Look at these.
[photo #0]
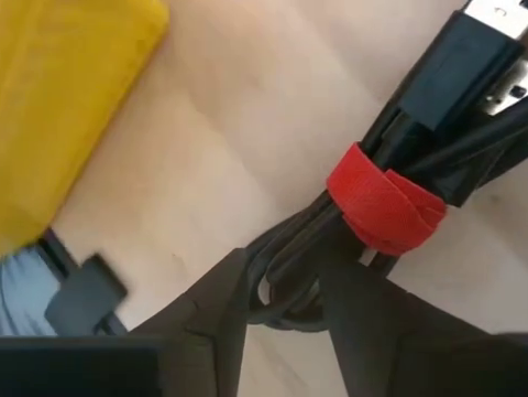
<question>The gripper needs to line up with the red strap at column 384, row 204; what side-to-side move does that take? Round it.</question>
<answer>right by 2 centimeters</answer>
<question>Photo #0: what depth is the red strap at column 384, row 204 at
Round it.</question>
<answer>8 centimeters</answer>
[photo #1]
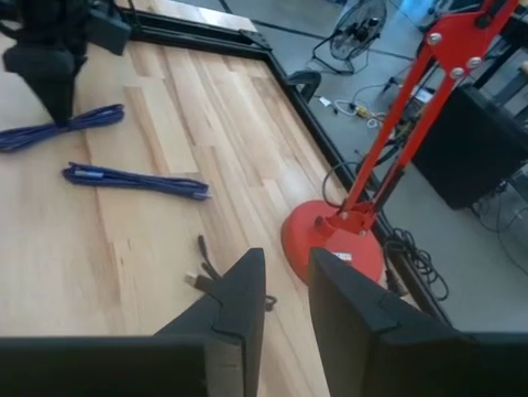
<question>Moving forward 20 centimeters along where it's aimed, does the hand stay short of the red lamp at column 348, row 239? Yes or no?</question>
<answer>yes</answer>
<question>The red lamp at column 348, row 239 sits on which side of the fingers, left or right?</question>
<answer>right</answer>
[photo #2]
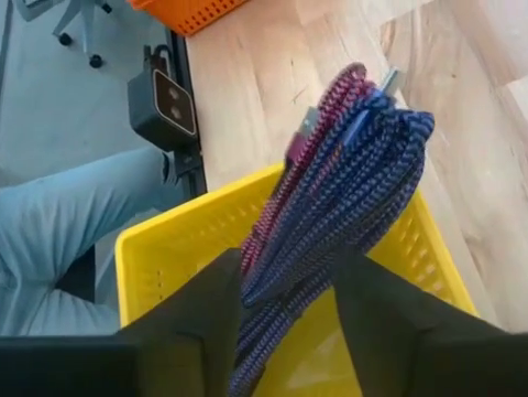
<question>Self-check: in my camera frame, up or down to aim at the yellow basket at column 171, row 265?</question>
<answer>down</answer>
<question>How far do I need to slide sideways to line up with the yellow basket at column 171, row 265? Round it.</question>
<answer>left by 6 centimeters</answer>
